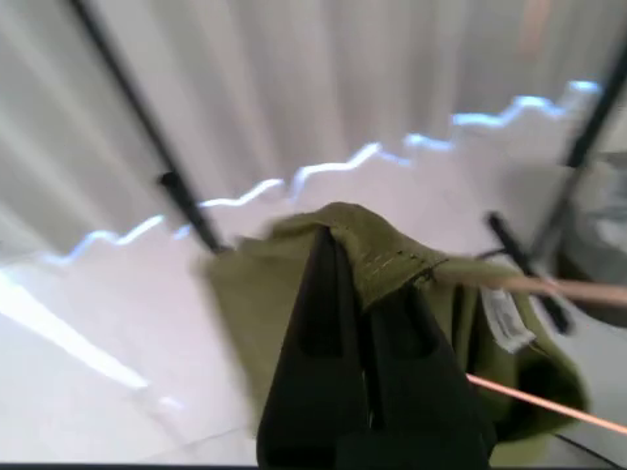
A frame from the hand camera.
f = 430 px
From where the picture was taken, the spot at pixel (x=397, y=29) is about 4 ft away.
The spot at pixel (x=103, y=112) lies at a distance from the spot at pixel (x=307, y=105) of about 2 ft.
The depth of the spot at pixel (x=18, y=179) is 4 ft.
